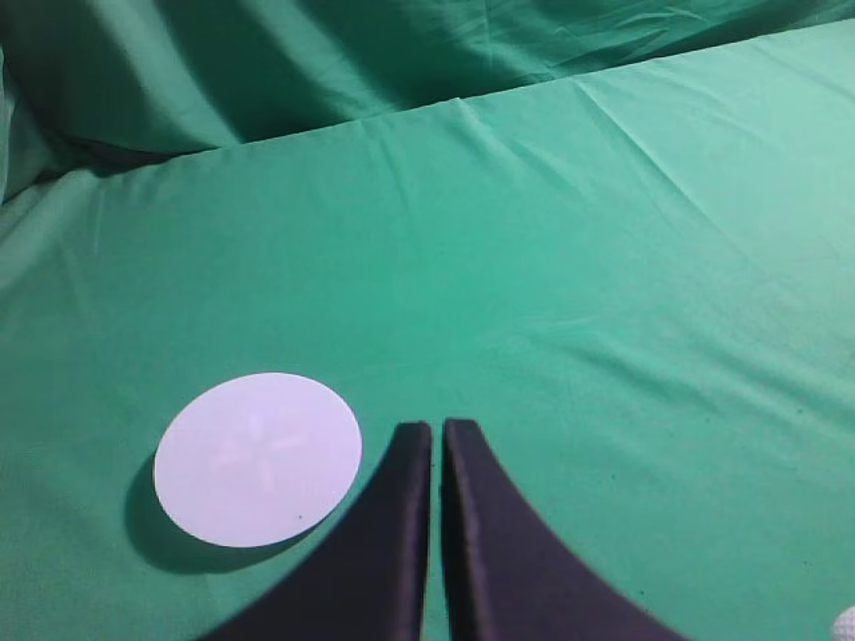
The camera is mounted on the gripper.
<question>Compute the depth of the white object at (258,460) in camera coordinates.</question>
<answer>0.385 m.</answer>
